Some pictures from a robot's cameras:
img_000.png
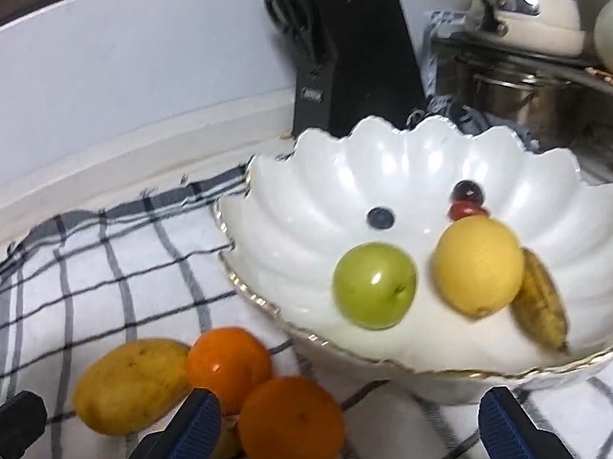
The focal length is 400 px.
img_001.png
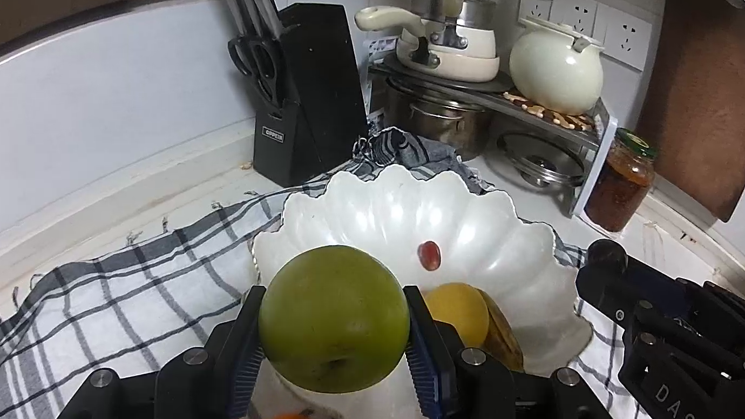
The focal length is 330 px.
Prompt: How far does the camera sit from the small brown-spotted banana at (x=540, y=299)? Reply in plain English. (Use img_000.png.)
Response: The small brown-spotted banana at (x=540, y=299) appears at a camera distance of 20.7 centimetres.

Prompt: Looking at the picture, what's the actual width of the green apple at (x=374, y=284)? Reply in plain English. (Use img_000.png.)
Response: The real width of the green apple at (x=374, y=284) is roughly 4.6 centimetres.

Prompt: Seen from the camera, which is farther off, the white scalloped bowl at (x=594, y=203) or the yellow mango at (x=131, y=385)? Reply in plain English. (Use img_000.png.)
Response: Depth comparison of the white scalloped bowl at (x=594, y=203) and the yellow mango at (x=131, y=385): the farther is the white scalloped bowl.

